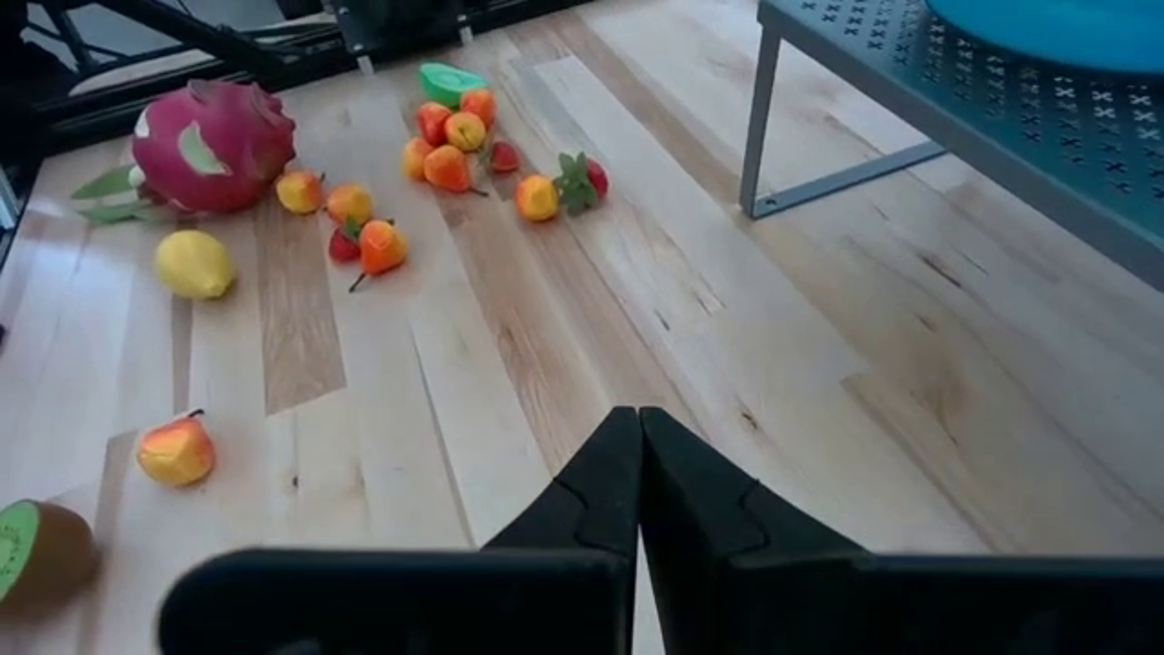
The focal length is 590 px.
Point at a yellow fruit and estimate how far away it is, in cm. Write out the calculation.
Pixel: (191, 257)
Edge pixels: (164, 239), (224, 291)
Size in pixels = √((224 − 164)² + (291 − 239)²) = 79 px
Real size ≈ 4.9 cm
Depth = focal length × real size ÷ size in pixels = 590 × 4.9 ÷ 79 = 36.6 cm
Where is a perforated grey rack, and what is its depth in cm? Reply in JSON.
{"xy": [1052, 126], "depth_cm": 20.4}
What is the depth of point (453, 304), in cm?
37.0
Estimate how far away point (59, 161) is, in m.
0.542
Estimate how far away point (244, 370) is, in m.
0.352
